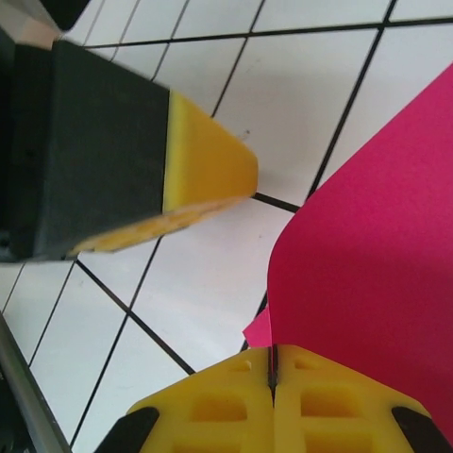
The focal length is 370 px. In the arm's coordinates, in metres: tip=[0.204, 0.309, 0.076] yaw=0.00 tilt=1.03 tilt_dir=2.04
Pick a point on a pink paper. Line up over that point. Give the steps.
Pink paper: at (418, 273)
Where the gripper would land: (360, 372)
Offset right in the picture ~ 0.026 m
Offset up in the picture ~ 0.031 m
Picture right, in the arm's axes = (cos(yaw), sin(yaw)) = (cos(0.00), sin(0.00)) = (1.000, 0.000)
Picture up, in the arm's axes = (-sin(yaw), cos(yaw)) = (0.000, 1.000)
Move = offset right * picture right + offset up * picture up = 0.026 * (1.000, 0.000) + 0.031 * (0.000, 1.000) = (0.026, 0.031) m
New position = tip + move = (0.204, 0.309) + (0.026, 0.031) = (0.230, 0.340) m
Length of the move = sqrt(0.026**2 + 0.031**2) = 0.040 m
Lined up to begin with (within 0.02 m)? 0.040 >= 0.02, so no
